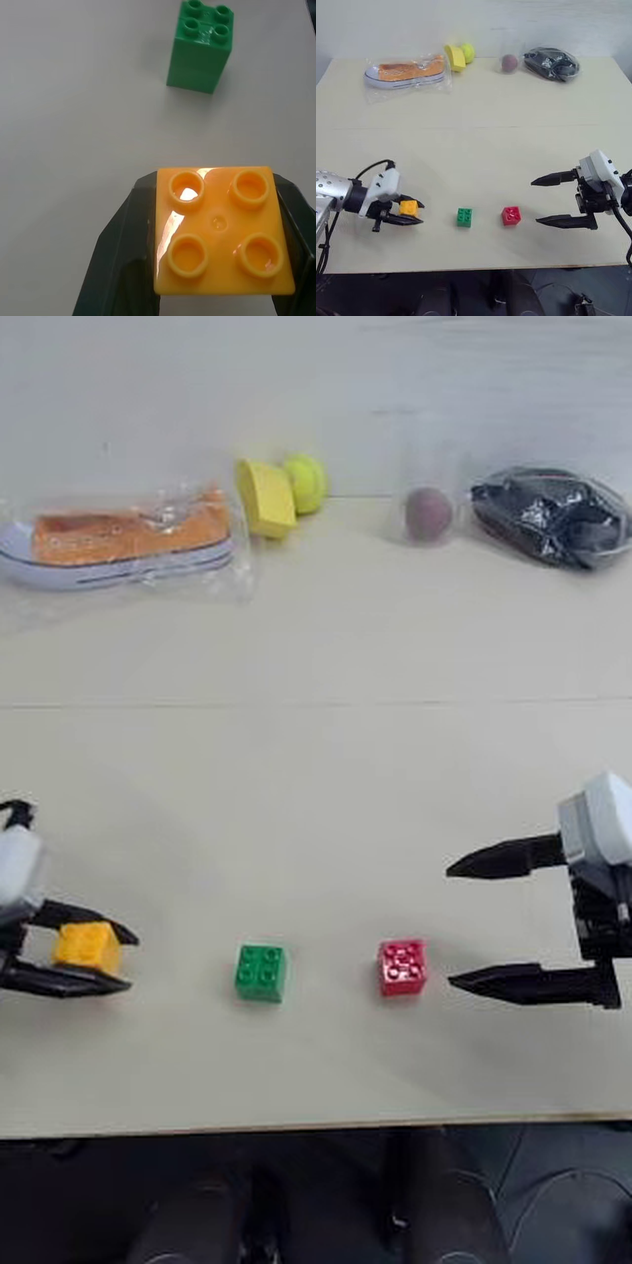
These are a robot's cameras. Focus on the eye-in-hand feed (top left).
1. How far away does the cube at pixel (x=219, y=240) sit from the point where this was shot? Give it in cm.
6.5 centimetres
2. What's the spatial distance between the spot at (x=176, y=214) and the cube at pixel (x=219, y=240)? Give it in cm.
1.3 centimetres
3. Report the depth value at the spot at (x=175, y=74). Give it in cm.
14.9 centimetres
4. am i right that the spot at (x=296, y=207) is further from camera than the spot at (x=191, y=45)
no
